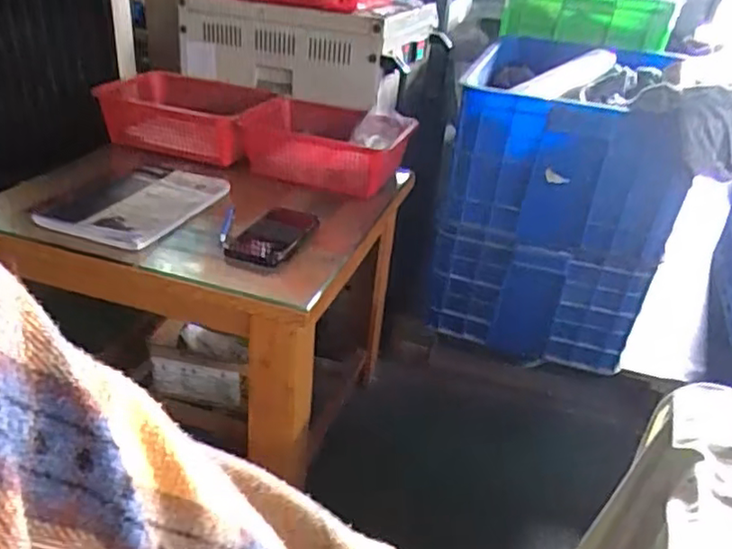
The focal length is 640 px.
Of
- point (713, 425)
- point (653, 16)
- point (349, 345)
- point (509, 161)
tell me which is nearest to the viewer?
point (713, 425)

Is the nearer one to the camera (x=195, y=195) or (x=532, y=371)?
(x=195, y=195)

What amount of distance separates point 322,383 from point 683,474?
736 millimetres

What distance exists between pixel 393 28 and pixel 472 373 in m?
0.76

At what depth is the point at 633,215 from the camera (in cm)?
112.1

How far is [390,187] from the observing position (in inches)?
46.58

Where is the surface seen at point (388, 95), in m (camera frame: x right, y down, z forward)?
(0.037, -0.325, 1.234)

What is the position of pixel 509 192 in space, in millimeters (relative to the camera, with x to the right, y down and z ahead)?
(249, -140, 1183)

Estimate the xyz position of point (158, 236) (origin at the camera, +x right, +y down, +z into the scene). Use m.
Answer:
(-0.289, -0.051, 0.880)

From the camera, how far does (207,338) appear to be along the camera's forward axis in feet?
4.17

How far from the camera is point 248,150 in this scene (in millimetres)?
1154

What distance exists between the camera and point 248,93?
50.93 inches

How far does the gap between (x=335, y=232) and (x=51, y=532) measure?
3.308ft

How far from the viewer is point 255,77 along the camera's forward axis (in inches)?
53.03

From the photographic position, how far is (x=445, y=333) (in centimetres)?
135.7

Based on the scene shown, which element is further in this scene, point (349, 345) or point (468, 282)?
point (349, 345)

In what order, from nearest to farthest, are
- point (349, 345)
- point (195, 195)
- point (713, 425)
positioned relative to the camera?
point (713, 425)
point (195, 195)
point (349, 345)

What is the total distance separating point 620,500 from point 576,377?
56.4 cm

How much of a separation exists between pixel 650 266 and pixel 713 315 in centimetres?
62.4

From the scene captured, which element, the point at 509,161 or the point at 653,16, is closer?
the point at 509,161

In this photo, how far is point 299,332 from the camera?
79.1cm

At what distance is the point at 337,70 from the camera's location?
119.1 centimetres

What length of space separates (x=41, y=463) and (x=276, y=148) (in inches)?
39.85
